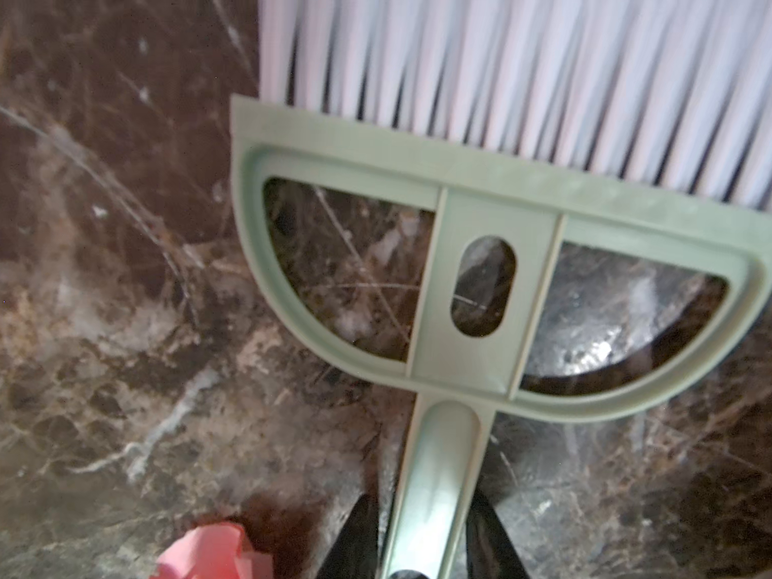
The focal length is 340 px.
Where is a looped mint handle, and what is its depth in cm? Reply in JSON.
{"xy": [540, 205], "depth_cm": 6.7}
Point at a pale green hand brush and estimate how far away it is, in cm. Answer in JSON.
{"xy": [688, 98], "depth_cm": 6.1}
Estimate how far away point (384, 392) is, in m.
0.088
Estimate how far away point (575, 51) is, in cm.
6.1
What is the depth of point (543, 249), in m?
0.071
